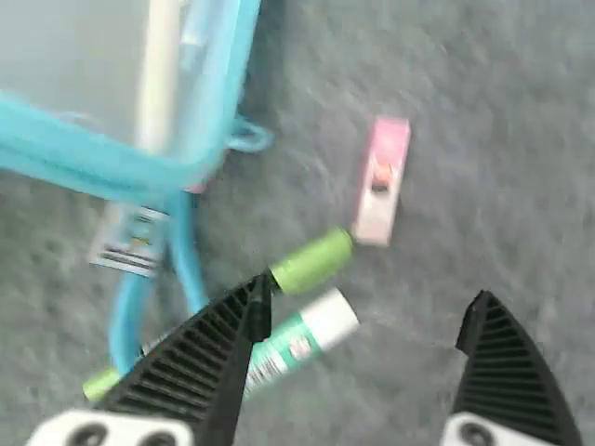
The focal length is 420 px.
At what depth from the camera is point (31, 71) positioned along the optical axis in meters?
0.195

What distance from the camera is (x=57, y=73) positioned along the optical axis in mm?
197

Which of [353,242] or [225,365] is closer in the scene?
[225,365]

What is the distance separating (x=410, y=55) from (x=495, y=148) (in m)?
0.066

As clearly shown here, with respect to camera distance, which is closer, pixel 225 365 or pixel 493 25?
pixel 225 365

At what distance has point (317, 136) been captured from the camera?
8.32 inches

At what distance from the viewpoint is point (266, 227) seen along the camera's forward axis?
208 millimetres

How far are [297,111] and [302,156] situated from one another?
0.023 meters

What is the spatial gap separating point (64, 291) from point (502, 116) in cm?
23.5

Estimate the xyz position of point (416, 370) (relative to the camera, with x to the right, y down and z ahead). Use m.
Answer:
(0.056, 0.075, 0.214)

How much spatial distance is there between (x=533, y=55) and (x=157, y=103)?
0.641 ft

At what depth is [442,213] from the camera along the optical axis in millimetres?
216

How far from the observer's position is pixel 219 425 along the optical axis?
8.6 cm

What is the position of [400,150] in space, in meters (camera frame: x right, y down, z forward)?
(0.045, -0.035, 0.202)

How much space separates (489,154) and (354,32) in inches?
3.72

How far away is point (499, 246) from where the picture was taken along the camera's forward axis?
0.219 m

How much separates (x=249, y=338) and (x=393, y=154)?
0.122 m

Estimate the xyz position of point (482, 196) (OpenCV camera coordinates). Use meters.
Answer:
(0.092, -0.014, 0.219)

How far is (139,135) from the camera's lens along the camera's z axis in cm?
19.8

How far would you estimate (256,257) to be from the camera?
20.7cm

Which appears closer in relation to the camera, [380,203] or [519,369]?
[519,369]
